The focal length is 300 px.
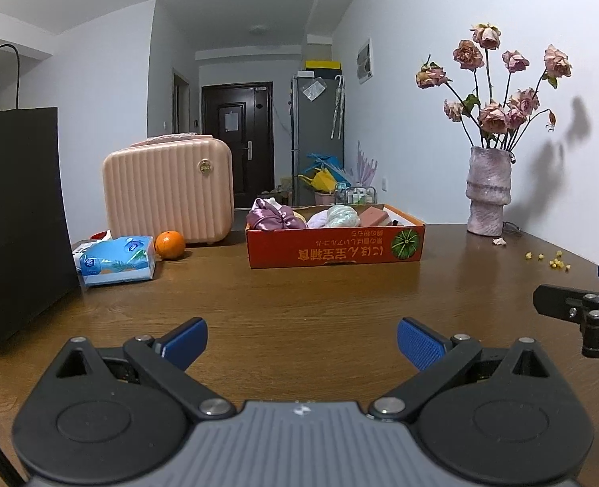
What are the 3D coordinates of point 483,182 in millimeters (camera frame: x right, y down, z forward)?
(486, -163, 674)

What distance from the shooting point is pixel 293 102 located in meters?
2.983

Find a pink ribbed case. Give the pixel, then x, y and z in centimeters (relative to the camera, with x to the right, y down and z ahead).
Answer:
(167, 189), at (-28.8, -11.9, 60.3)

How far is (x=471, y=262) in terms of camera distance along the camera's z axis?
53.1cm

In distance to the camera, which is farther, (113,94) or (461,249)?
(113,94)

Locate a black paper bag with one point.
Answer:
(22, 219)

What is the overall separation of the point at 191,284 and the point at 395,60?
1899 millimetres

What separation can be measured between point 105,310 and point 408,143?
5.629 ft

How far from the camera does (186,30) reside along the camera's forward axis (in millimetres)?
3049

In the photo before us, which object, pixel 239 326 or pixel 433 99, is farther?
pixel 433 99

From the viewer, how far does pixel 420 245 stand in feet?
1.764

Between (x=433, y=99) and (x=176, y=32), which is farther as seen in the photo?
(x=176, y=32)

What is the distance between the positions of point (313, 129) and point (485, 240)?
8.937 ft

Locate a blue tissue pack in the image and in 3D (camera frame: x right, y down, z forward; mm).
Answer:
[117,261], at (-311, 30, 444)

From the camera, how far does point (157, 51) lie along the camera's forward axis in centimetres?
237.8

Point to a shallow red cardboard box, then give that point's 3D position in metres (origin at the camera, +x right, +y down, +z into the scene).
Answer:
(337, 247), at (0.067, 0.007, 0.525)

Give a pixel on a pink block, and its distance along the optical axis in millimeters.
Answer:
(376, 216), 566 millimeters

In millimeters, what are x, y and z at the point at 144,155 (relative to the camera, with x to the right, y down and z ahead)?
(-340, -193, 572)

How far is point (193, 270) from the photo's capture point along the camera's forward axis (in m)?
0.525

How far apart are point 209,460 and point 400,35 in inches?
81.58

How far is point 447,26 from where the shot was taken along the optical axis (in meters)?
0.993

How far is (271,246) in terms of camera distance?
1.694ft
